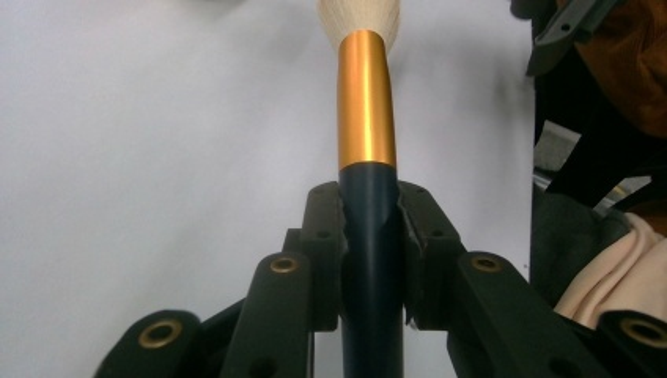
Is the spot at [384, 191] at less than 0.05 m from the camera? No
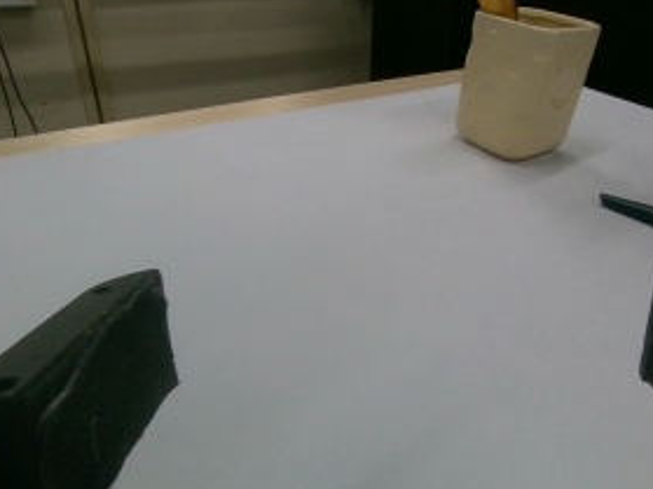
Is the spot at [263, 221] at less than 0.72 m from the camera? Yes
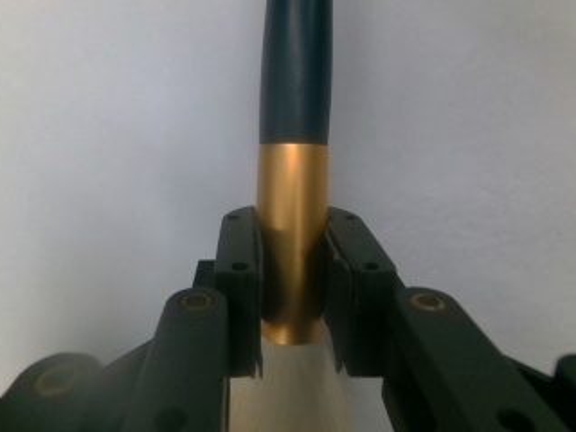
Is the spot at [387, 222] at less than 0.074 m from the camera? No
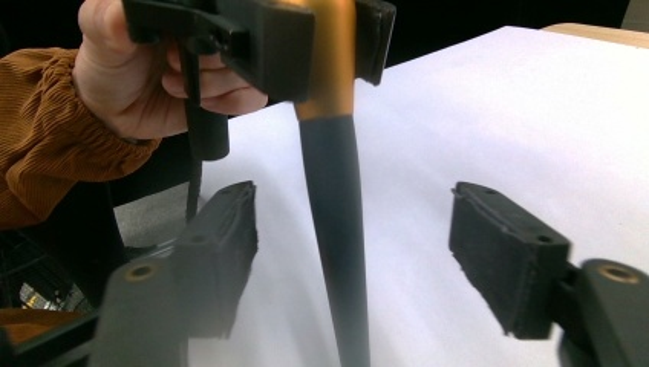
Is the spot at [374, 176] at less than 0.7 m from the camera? Yes
